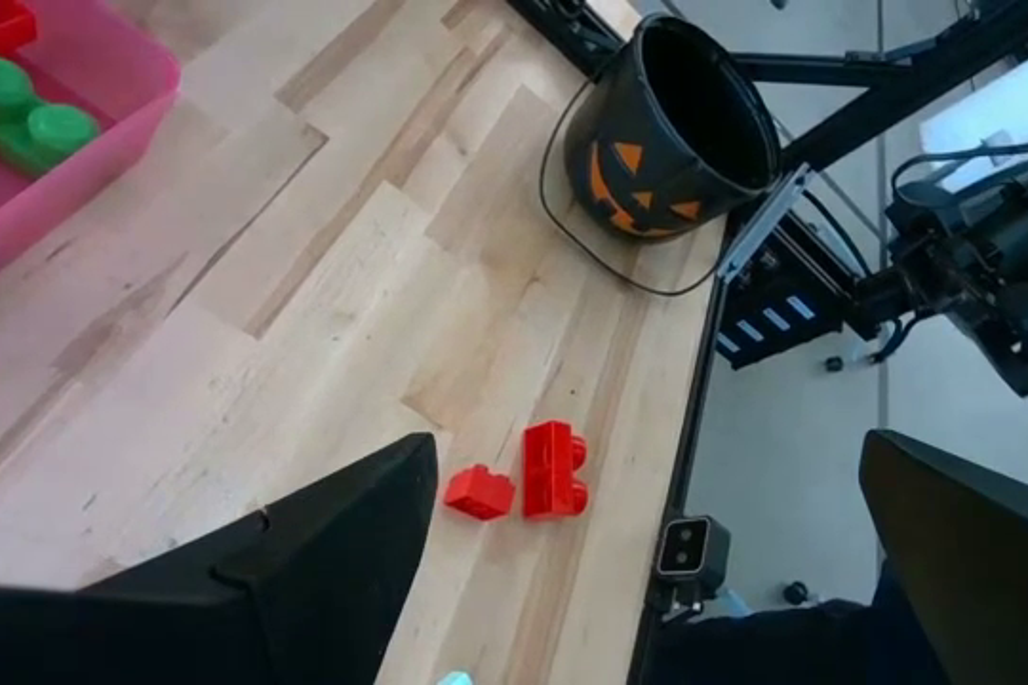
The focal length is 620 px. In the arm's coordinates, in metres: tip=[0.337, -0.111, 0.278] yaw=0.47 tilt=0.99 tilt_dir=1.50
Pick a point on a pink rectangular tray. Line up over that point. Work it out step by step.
Pink rectangular tray: pixel (103, 69)
Spot straight below the gripper: (264, 578)
Error right in the image ≈ -0.139 m
Error up in the image ≈ 0.243 m
Image right, in the arm's axes = (cos(yaw), sin(yaw)) = (cos(0.47), sin(0.47)) = (0.892, 0.453)
Image up, in the arm's axes = (-sin(yaw), cos(yaw)) = (-0.453, 0.892)
Move = error right × image right + error up × image up = -0.139 × (0.892, 0.453) + 0.243 × (-0.453, 0.892) = (-0.234, 0.154) m
Goal = tip + move = (0.337, -0.111) + (-0.234, 0.154) = (0.103, 0.043) m
Length of the move = √((-0.234)² + 0.154²) = 0.280 m
Already lined up (within 0.02 m)? 0.280 ≥ 0.02, so no
